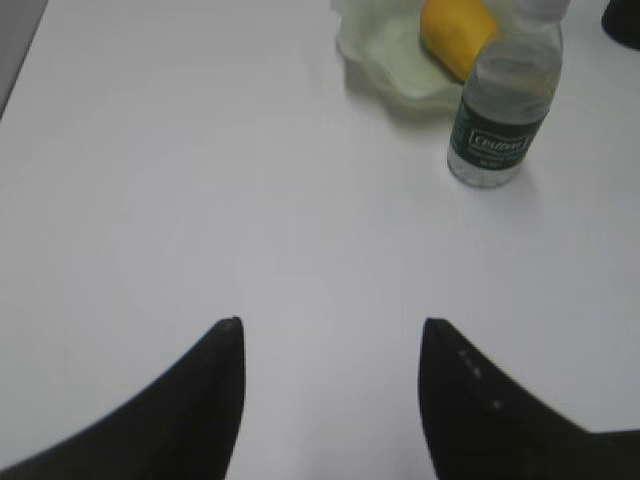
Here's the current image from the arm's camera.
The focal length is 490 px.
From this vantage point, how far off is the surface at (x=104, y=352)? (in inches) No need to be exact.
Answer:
Roughly 14 in.
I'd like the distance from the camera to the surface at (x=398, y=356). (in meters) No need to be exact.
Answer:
Its depth is about 0.35 m.
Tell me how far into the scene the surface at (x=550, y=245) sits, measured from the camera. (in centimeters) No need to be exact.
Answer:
Its depth is about 39 cm.
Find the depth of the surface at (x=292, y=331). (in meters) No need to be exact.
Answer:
About 0.36 m from the camera.
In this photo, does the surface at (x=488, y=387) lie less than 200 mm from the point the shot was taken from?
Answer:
yes
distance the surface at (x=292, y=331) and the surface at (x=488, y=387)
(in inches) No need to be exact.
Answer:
Around 11 in, point to point.
